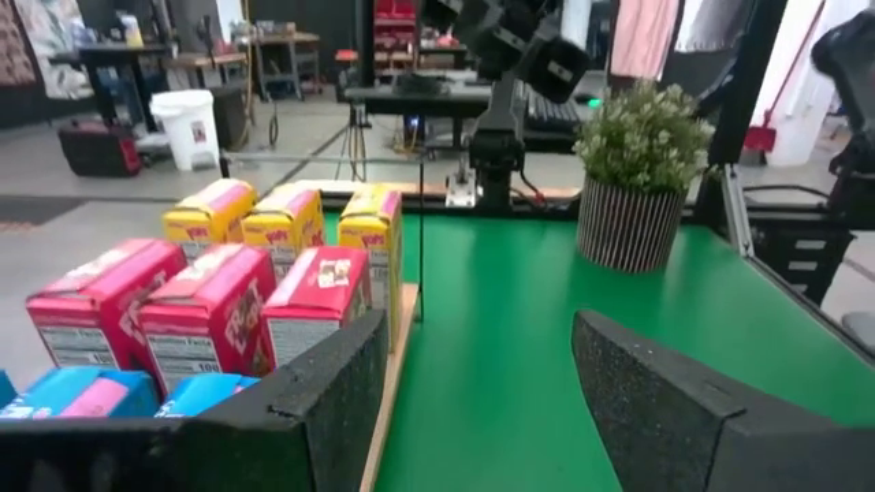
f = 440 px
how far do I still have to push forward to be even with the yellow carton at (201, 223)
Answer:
220 mm
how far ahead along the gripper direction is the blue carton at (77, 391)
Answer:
39 mm
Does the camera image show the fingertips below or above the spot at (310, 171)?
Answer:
below
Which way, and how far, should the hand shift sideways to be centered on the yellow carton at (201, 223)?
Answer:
191 mm left
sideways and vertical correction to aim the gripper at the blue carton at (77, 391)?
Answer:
146 mm left / 50 mm down
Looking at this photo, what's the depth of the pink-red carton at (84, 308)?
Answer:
223 mm
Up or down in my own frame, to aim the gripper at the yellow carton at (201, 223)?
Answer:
down
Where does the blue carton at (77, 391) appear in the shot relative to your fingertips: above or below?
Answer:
below
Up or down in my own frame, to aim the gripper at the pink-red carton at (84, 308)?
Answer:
down
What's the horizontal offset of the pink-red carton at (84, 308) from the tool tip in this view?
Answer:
193 mm left
